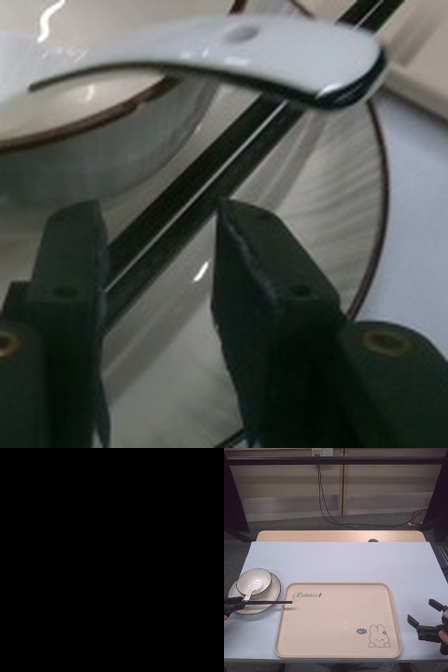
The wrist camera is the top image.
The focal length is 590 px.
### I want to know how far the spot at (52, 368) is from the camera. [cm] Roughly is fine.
Maybe 7 cm.

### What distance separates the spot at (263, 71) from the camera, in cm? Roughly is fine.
Around 9 cm.

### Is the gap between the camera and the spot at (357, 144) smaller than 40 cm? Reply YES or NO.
YES

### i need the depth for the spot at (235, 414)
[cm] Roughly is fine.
The spot at (235, 414) sits about 12 cm away.

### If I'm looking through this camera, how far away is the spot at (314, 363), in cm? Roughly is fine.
The depth is 8 cm.

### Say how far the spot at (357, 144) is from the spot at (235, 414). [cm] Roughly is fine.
8 cm

